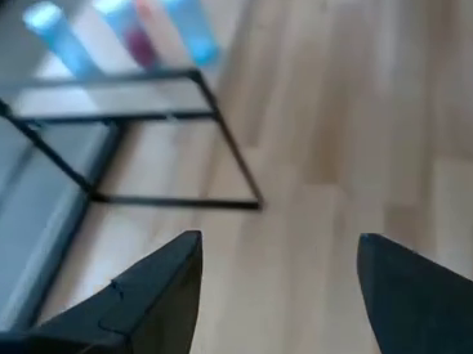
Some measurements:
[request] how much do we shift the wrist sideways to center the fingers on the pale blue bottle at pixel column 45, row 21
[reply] Left by 168 mm
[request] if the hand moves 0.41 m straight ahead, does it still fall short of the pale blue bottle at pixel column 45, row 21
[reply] No
